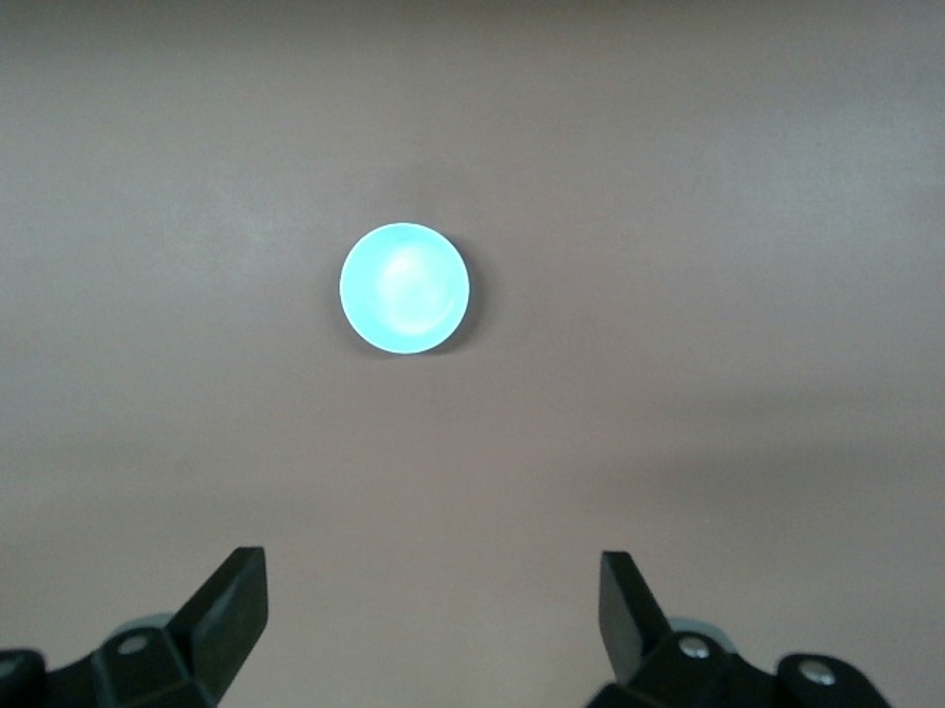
Query: How far is the bright cyan disc from where the fingertips are, in meters? Digits only.
Result: 0.427
